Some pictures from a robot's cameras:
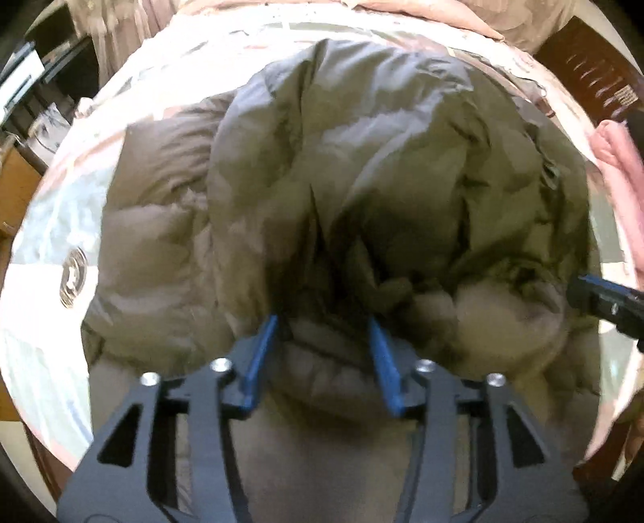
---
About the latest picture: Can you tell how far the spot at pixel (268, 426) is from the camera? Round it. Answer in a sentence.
It's 6 inches away.
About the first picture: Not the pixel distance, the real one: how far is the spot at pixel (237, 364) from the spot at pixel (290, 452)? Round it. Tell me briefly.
Roughly 5 inches in a straight line.
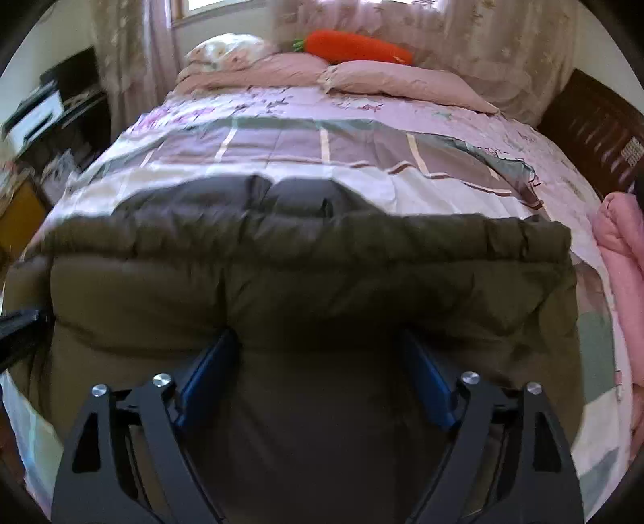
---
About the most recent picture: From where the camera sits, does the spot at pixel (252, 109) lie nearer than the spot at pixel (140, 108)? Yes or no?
Yes
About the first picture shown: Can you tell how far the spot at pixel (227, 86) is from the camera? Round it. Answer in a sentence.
I'd say 11 inches.
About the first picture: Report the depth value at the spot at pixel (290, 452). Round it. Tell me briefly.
Roughly 5 inches from the viewpoint.
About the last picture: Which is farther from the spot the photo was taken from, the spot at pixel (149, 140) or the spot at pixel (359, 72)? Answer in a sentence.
The spot at pixel (359, 72) is further away.
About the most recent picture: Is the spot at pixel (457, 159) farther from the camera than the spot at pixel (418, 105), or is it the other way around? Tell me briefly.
The spot at pixel (418, 105), I'd say.
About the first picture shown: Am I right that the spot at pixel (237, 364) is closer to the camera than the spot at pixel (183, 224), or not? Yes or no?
Yes
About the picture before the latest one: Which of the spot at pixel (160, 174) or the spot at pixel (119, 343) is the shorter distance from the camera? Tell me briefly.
Going with the spot at pixel (119, 343).
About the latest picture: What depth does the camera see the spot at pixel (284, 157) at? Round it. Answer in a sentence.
That's 18 inches.
